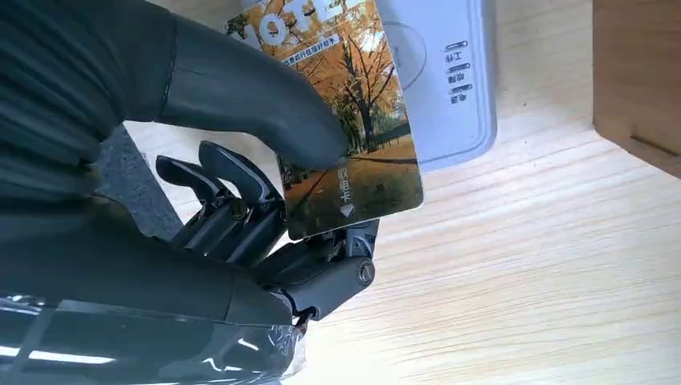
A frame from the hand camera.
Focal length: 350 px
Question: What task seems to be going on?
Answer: Holding a card at a card reader

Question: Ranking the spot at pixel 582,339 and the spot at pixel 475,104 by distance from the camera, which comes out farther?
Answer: spot at pixel 582,339

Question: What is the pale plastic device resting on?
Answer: It is resting on a light wooden surface.

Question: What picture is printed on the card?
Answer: It shows an autumn scene with a tree and orange leaves.

